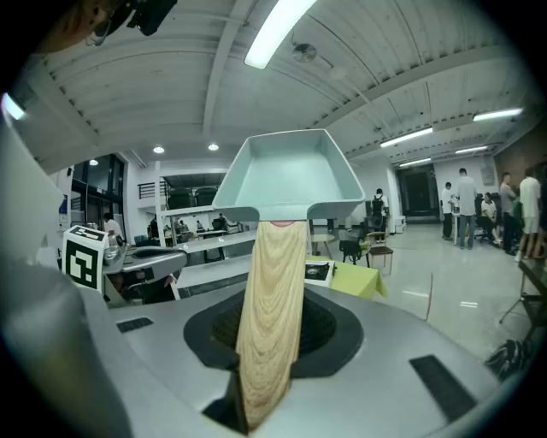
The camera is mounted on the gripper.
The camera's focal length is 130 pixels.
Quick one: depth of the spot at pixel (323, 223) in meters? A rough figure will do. 5.9
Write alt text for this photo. A fisheye view of a pale green dustpan-like scoop with a wood-grain handle, held up in a large indoor workspace with people in the background.
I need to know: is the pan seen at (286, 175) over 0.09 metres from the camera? Yes
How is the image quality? Slightly soft, with fisheye distortion and dark corners.
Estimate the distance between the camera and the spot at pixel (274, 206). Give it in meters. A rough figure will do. 0.1
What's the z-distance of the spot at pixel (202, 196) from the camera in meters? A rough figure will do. 1.4
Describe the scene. A pale green scoop with a wood-grain handle stands out in the foreground, in front of grey gripper hardware. Behind it is a large room with tables, chairs and a shiny floor, and a black-and-white marker is visible on the left. Several people are gathered on the right side under a white ceiling with strip lights.
